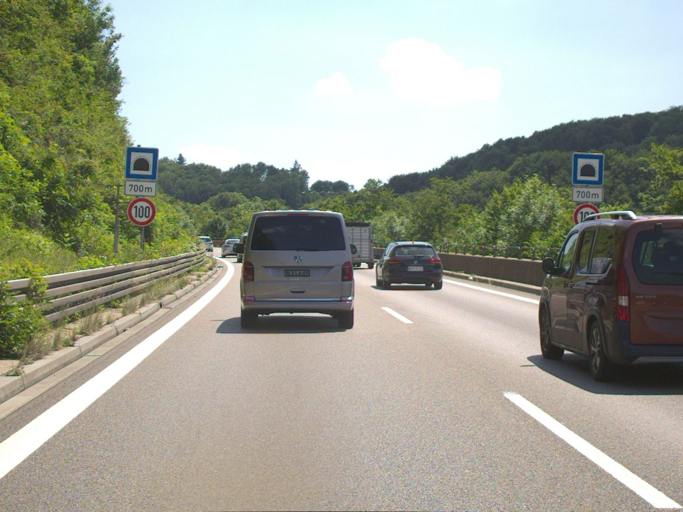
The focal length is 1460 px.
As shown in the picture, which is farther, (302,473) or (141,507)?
(302,473)

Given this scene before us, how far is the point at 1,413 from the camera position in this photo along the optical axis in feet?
39.9

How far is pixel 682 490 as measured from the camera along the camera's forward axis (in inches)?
351

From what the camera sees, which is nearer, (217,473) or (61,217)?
(217,473)

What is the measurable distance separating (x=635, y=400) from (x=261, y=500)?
254 inches

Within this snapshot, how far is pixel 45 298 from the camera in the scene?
1849 cm

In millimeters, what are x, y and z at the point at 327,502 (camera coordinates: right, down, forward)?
(-82, 1410, 8412)

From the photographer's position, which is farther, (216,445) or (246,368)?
(246,368)

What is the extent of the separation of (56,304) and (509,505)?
37.9 feet

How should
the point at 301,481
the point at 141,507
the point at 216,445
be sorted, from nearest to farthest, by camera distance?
1. the point at 141,507
2. the point at 301,481
3. the point at 216,445

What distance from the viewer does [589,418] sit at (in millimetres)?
12495

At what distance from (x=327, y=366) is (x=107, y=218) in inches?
1370

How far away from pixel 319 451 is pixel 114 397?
3821mm

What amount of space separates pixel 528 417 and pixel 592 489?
3.56 m

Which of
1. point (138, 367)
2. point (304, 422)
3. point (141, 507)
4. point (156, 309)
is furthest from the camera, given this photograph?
point (156, 309)

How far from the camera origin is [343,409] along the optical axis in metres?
12.8

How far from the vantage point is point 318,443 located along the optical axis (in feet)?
35.0

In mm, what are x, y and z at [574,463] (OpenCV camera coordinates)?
(1606, 1415, 10094)

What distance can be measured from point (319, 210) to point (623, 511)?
14969 millimetres

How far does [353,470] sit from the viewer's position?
31.1 feet

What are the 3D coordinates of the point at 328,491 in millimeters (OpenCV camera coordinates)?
(-77, 1394, 8714)

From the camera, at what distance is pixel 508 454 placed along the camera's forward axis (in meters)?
10.3

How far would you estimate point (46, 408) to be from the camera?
12.7 metres
